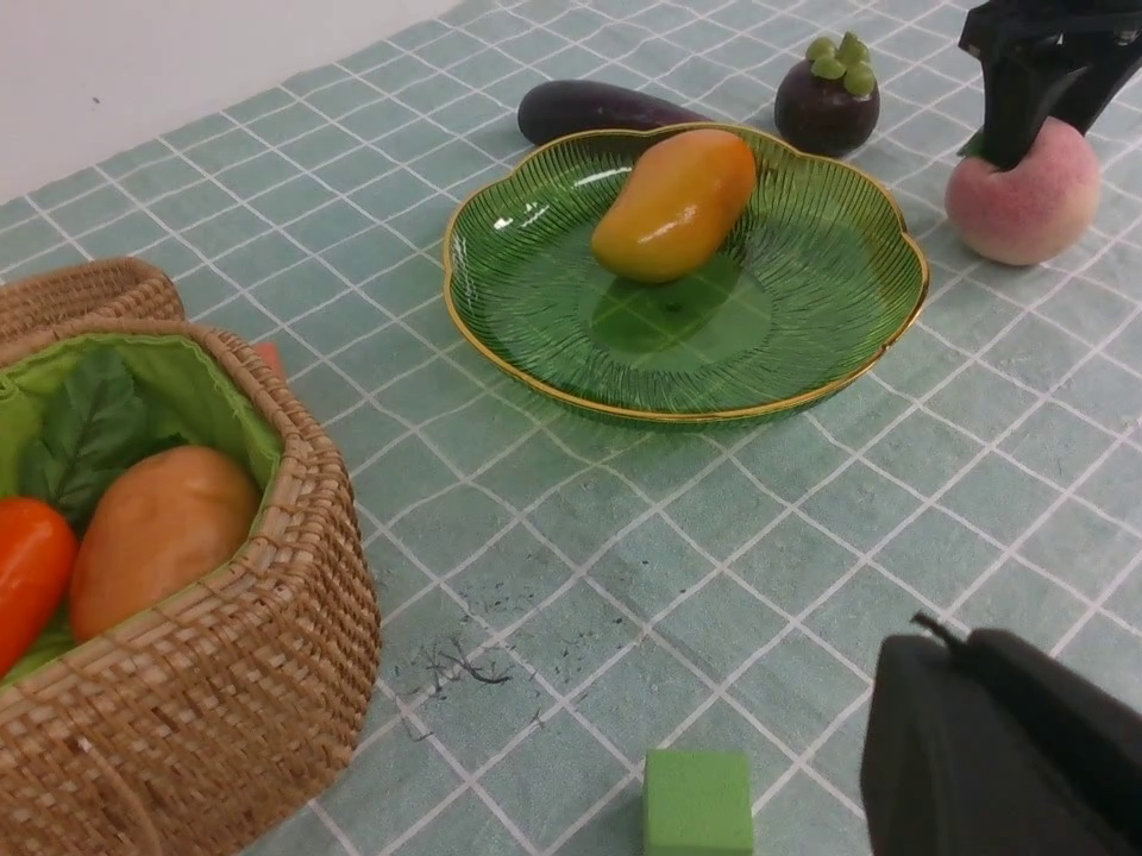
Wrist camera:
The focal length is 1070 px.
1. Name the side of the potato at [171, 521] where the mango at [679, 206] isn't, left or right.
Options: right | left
left
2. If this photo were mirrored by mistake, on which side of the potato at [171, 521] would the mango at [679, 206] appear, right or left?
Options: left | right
left
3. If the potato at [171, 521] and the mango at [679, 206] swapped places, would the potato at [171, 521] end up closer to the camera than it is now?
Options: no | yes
no
